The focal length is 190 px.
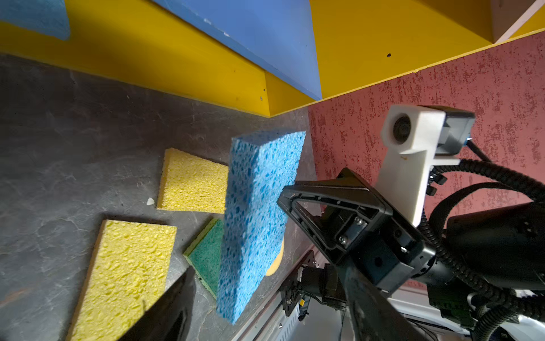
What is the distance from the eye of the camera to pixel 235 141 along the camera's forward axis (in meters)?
0.090

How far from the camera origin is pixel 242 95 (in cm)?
39.4

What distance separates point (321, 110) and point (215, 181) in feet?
1.949

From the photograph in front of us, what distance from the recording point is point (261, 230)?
0.411 feet

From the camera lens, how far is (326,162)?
30.59 inches

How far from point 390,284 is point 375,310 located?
97 mm

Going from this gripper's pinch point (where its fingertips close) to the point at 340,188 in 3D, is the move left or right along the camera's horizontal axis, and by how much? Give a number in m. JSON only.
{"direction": "right", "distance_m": 0.060}

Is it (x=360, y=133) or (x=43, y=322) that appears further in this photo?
(x=360, y=133)

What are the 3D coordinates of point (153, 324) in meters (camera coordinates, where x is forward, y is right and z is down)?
(0.063, -0.038, 0.048)

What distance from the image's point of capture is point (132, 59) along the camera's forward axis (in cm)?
22.7

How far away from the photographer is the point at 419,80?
60.0 cm

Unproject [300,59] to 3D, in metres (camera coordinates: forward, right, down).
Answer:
(0.328, 0.052, -0.175)

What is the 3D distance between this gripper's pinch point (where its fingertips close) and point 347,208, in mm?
88

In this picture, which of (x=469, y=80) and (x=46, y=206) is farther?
(x=469, y=80)

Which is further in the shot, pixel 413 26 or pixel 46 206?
pixel 413 26

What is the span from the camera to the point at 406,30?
1.056ft

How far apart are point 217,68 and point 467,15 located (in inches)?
15.44

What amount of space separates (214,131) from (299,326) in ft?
1.670

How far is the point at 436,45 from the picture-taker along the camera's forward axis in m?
0.304

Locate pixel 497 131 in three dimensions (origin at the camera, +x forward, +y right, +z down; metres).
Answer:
(0.524, 0.622, -0.096)

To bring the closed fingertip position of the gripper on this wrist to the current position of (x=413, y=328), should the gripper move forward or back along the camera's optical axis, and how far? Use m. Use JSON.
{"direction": "back", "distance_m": 0.034}

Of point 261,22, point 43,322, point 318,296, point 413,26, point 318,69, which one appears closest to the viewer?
point 43,322

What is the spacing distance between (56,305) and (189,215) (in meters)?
0.141

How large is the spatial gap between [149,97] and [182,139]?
6.4 cm

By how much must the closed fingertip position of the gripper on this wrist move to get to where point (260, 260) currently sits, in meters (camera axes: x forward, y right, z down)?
(0.047, -0.007, 0.012)

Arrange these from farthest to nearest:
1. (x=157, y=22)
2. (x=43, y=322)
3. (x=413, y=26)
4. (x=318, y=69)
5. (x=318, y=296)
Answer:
(x=318, y=296) > (x=318, y=69) > (x=413, y=26) > (x=157, y=22) > (x=43, y=322)

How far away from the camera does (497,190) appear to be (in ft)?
1.759
